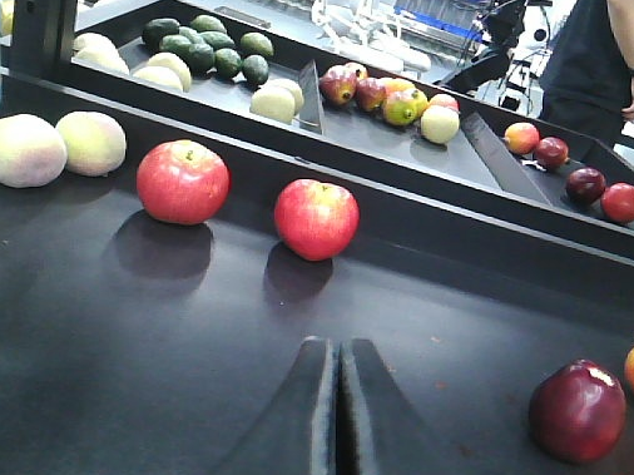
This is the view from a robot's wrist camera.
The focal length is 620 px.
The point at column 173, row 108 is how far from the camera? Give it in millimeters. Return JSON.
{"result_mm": 885}
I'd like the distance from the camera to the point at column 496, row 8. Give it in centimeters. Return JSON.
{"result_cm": 232.1}
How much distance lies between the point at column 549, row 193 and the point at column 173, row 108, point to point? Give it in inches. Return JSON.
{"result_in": 31.4}
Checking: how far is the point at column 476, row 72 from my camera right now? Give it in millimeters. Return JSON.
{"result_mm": 2450}
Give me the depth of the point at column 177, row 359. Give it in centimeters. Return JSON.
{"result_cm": 51.8}
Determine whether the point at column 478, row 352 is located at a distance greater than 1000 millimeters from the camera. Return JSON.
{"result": false}
